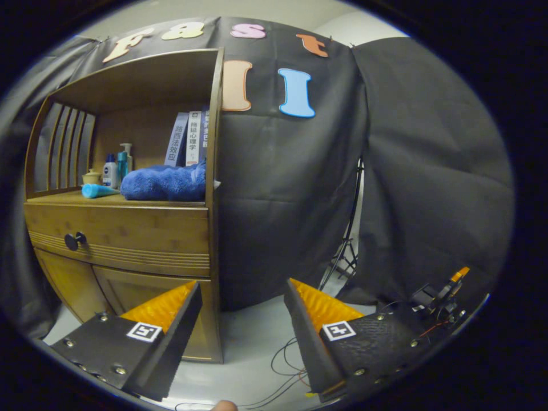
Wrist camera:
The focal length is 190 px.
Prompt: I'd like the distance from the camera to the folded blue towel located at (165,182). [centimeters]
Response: approx. 26.5 centimeters

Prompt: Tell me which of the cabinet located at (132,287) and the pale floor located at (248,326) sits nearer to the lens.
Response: the cabinet

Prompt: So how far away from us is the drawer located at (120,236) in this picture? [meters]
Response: approx. 0.244 meters

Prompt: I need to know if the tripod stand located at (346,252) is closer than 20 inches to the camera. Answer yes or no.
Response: no

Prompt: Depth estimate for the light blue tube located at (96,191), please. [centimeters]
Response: approx. 25.3 centimeters

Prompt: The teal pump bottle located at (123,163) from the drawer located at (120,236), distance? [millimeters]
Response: approx. 404 millimeters

